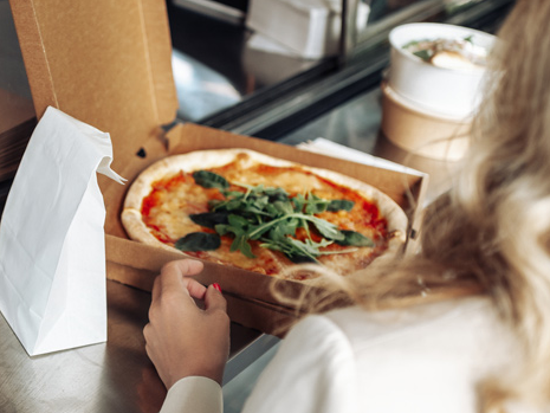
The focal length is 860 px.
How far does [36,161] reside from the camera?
1105mm

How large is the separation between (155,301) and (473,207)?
51 cm

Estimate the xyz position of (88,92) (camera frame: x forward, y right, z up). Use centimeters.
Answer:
(123, -27, 16)

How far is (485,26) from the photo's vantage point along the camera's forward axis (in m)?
2.41

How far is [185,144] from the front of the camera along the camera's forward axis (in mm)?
1497

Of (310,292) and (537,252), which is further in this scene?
(310,292)

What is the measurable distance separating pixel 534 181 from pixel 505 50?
0.11m

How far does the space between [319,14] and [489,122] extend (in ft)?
4.44

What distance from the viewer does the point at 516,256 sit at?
610 mm

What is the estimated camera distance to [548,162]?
2.03 ft

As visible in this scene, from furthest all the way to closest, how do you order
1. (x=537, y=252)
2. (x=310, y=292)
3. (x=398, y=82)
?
(x=398, y=82)
(x=310, y=292)
(x=537, y=252)

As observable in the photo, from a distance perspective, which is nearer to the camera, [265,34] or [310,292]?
[310,292]

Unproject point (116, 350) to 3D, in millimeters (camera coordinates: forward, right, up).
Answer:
(1112, -208, -190)

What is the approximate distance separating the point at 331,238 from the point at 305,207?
0.09m

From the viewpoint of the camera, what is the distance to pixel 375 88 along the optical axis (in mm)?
2040

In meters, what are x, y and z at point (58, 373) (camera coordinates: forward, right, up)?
(1.07, -0.28, -0.21)

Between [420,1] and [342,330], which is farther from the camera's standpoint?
[420,1]

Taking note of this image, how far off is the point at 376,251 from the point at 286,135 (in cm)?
55

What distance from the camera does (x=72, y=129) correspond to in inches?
41.6

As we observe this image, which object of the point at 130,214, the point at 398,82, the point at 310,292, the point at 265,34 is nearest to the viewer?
the point at 310,292

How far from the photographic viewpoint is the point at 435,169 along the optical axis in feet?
5.67

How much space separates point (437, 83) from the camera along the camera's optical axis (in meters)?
1.69

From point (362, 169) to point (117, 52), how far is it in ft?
1.47
